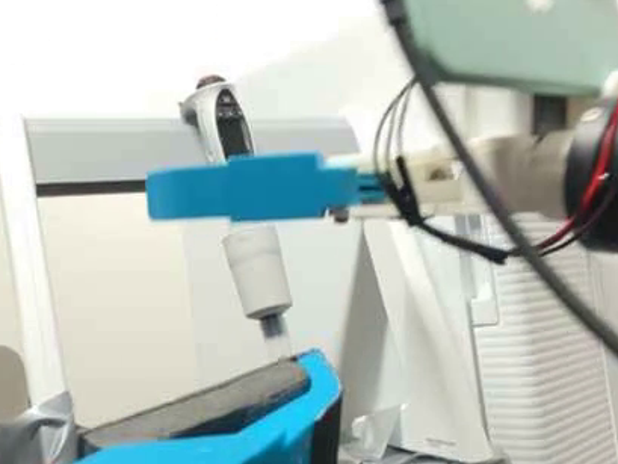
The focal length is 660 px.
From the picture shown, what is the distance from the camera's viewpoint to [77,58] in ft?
3.063

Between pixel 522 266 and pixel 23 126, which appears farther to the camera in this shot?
pixel 522 266

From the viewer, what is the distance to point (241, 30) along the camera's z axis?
3.500 ft

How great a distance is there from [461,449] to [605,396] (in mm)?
191

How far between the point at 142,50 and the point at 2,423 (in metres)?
0.751

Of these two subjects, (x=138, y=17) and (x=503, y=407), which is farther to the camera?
(x=138, y=17)

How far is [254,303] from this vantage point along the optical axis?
422 millimetres

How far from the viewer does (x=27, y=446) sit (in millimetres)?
340

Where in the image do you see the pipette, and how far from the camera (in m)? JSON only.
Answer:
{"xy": [219, 124], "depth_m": 0.477}

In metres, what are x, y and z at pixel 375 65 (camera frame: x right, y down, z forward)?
(0.056, -0.142, 0.590)

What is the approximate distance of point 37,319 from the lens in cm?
36.5

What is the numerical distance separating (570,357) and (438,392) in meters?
0.134

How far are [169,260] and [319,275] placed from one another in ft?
1.289

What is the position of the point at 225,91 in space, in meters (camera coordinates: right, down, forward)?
(-0.061, -0.102, 0.485)

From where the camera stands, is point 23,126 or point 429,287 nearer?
point 23,126

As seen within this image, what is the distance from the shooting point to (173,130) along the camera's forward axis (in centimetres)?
48.2

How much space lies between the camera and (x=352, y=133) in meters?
0.564

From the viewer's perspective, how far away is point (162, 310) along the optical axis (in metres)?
0.939
